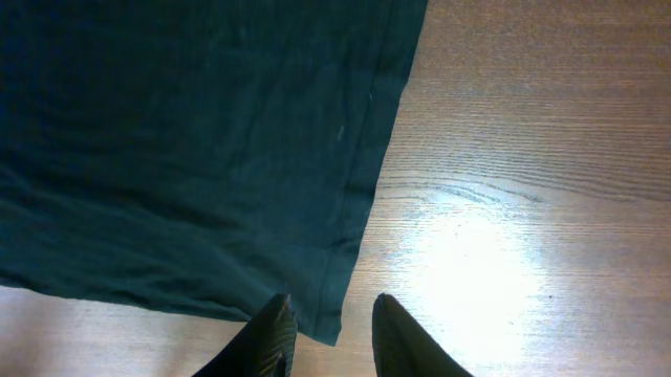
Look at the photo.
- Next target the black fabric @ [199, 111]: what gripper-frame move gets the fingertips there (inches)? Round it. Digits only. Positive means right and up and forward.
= -4, 1, 7
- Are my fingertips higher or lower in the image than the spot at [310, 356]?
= higher
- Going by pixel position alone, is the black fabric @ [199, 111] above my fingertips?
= yes
